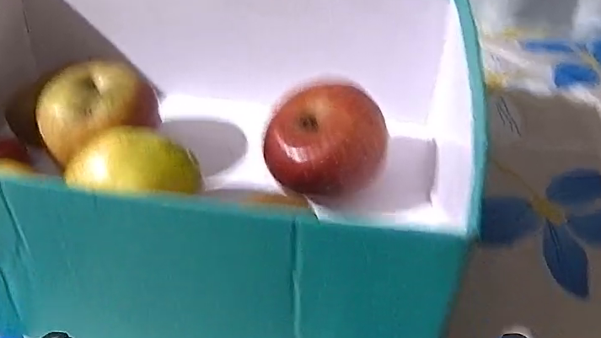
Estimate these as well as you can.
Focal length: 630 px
Quick check: is the glossy red apple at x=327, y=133 more than 4 inches wide? (yes/no)
no

The teal box at x=337, y=304 stays where it is. Does the glossy red apple need to move up or down in the image to get there?
down

If the teal box at x=337, y=304 were pushed to the glossy red apple, would it move closer to the viewer or farther from the viewer?
farther

